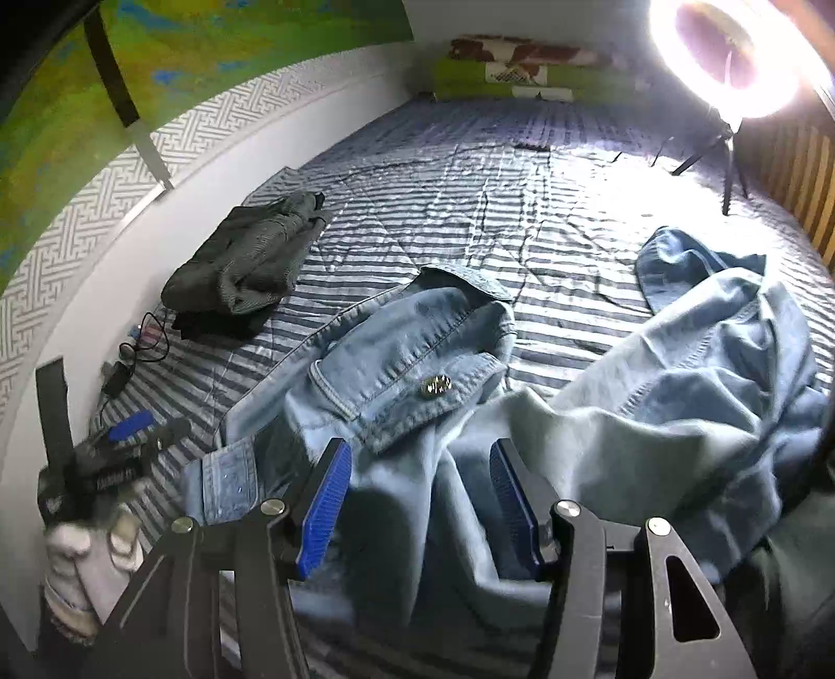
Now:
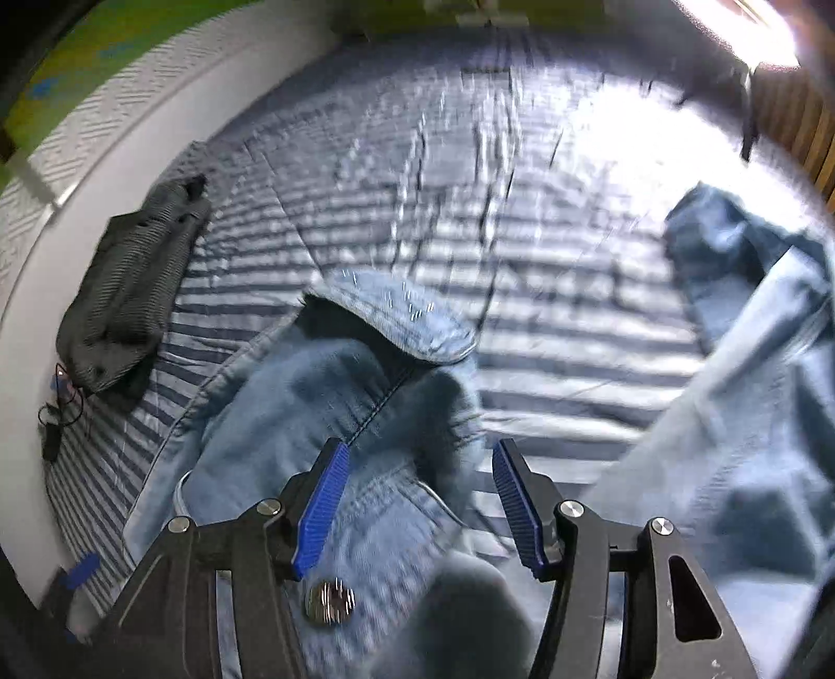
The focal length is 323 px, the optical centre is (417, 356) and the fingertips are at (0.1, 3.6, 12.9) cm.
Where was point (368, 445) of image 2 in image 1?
[453, 338]
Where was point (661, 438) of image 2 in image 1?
[618, 352]
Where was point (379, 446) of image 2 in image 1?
[459, 338]
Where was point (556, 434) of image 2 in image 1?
[555, 353]
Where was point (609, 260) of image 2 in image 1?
[595, 274]
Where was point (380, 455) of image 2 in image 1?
[459, 343]
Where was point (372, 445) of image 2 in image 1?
[455, 338]
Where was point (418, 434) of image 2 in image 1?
[483, 329]
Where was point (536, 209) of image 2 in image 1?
[554, 243]
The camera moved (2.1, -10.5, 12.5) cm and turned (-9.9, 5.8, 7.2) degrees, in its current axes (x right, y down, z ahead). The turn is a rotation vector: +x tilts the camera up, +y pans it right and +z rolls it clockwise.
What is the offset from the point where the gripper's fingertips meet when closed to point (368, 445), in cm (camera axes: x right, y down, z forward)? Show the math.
Same point in image 1: (453, 338)
Lens distortion: small
With the camera's turn undone = (453, 338) rotated by (9.9, -5.8, -7.2) degrees = (415, 279)
Shift in y = 279 - 445 = -166 px
Pixels from centre = 279 - 356 = -77 px
Depth = (focal length × move down - pixels from centre × move ahead) / shift = (323 × (-10.5) - (-77) × 12.5) / (-166) = (-3391.5 - (-962.5)) / (-166) = -2429 / (-166) = 14.6 cm
Right of the camera = (x - centre x) × depth / focal length = (368 - 417) × 14.6 / 323 = -2.2 cm
Down from the camera = (y - centre y) × depth / focal length = (445 - 356) × 14.6 / 323 = 4.0 cm
Offset = (right, down, depth) - fingertips = (-2.2, 4.0, 14.6) - (0.1, 3.6, 12.9) = (-2.3, 0.4, 1.7) cm
Would closing now pinch that exact spot? maybe
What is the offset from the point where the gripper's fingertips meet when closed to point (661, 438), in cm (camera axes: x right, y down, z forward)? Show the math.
Same point in image 1: (618, 352)
Lens distortion: too large to triangulate
Depth by eye ≈ 13.0 cm
Right of the camera ≈ 12.9 cm
Down from the camera ≈ 4.3 cm
Offset = (right, down, depth) - fingertips = (12.9, 4.3, 13.0) - (0.1, 3.6, 12.9) = (12.8, 0.7, 0.1) cm
Would closing now pinch that exact spot? no
